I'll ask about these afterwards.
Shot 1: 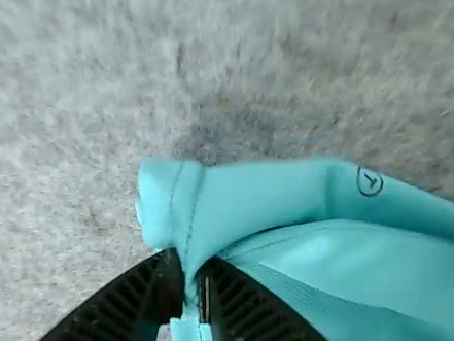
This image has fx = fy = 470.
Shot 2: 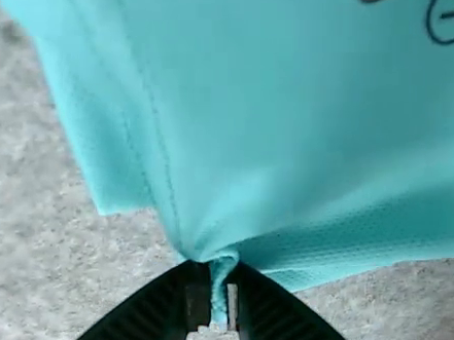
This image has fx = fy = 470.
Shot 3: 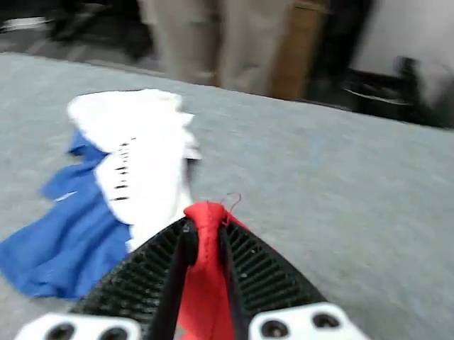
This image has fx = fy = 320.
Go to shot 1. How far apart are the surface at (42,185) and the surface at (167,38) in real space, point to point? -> 0.07 meters.
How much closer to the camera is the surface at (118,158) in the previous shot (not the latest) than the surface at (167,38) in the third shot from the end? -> 0.05 meters.
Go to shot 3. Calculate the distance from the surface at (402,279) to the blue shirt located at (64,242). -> 0.36 meters.
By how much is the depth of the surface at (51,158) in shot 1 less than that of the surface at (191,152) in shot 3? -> 0.25 meters.
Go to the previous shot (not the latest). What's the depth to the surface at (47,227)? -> 0.13 meters.
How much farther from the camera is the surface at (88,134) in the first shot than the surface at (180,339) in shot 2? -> 0.06 meters.
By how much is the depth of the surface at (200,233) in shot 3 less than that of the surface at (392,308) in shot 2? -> 0.05 meters.
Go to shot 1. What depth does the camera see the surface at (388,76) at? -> 0.17 meters.
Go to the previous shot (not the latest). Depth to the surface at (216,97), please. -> 0.10 meters.
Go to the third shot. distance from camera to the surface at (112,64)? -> 1.65 meters.
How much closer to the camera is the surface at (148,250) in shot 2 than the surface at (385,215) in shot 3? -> 0.23 meters.
